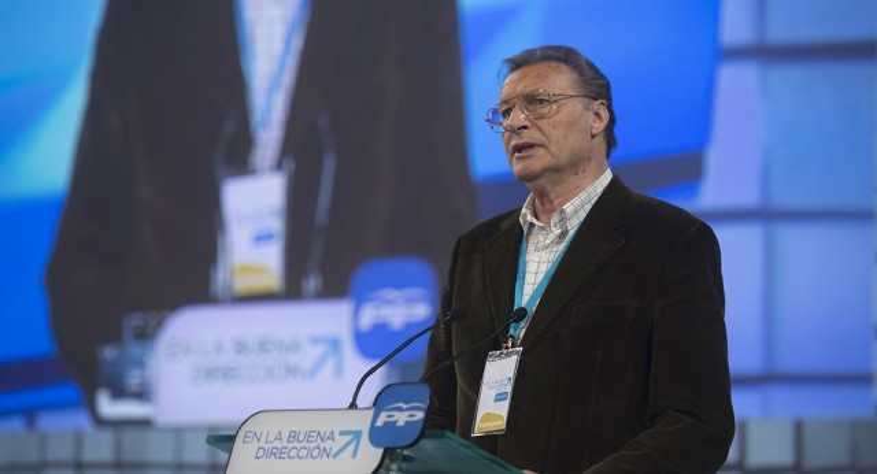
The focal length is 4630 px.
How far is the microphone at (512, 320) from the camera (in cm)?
712.0
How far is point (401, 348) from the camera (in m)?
7.176
